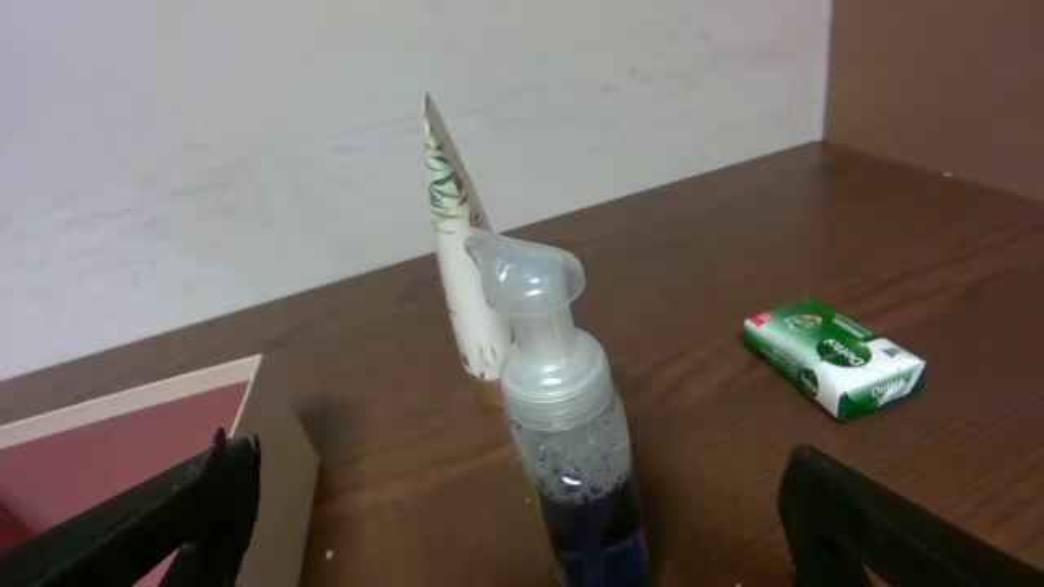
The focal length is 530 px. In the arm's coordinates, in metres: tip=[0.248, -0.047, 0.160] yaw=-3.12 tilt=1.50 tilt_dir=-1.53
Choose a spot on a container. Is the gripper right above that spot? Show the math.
Container: pixel (279, 457)
Where the gripper would land: below the image
Offset right in the image: about -0.168 m
Offset up in the image: about 0.149 m
Image right, in the arm's axes = (cos(yaw), sin(yaw)) = (cos(-3.12), sin(-3.12)) = (-1.000, -0.022)
Image up, in the arm's axes = (-sin(yaw), cos(yaw)) = (0.022, -1.000)
Move = offset right * image right + offset up * image up = -0.168 * (-1.000, -0.022) + 0.149 * (0.022, -1.000) = (0.171, -0.145) m
Goal = tip + move = (0.248, -0.047) + (0.171, -0.145) = (0.419, -0.192) m
Distance to move = sqrt(0.171^2 + (-0.145)^2) = 0.224 m
Lined up (within 0.02 m)? 0.224 >= 0.02, so no
